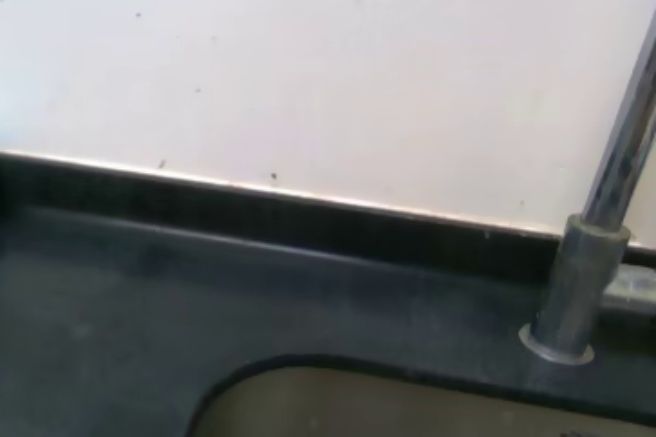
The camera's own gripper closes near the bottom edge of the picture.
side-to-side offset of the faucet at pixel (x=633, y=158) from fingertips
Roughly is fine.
Right 0.21 metres.
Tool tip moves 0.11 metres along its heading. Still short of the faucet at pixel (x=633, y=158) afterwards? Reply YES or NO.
YES.
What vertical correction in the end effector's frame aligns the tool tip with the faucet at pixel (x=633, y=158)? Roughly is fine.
Down 0.04 metres.
